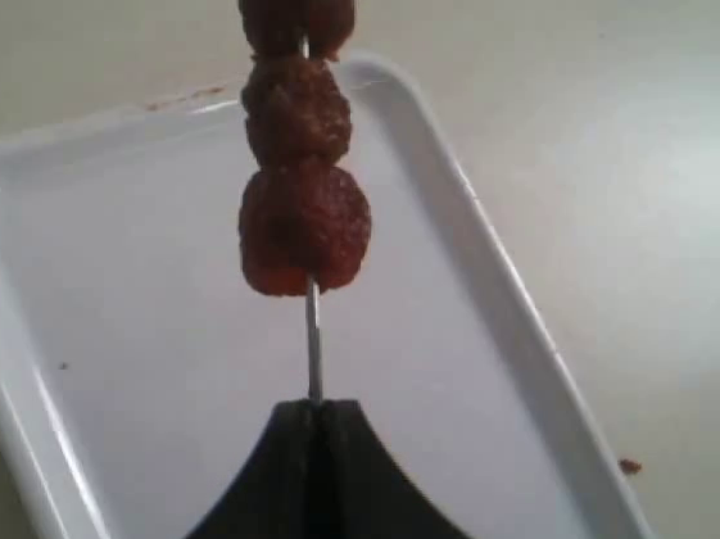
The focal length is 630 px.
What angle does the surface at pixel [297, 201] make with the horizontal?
26 degrees
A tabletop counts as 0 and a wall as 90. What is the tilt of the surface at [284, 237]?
49 degrees
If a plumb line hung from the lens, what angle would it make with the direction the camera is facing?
31 degrees
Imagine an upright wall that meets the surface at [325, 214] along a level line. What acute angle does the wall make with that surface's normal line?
7 degrees
